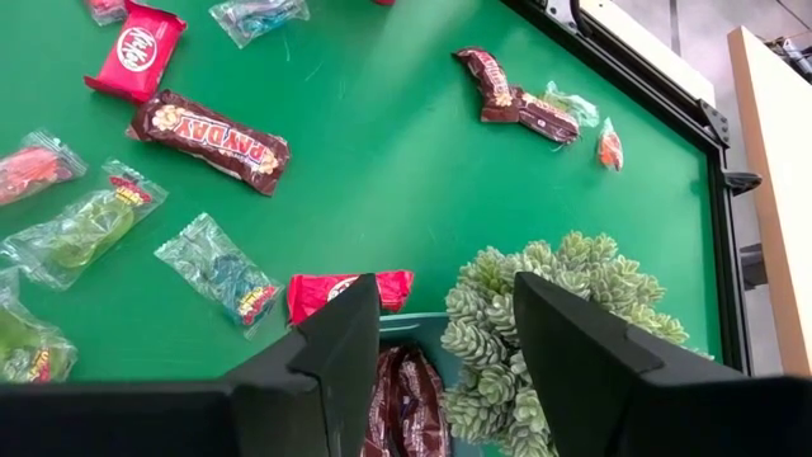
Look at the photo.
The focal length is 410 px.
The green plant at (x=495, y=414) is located 5 inches from the end effector's fingertips.
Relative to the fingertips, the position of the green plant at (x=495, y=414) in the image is lower.
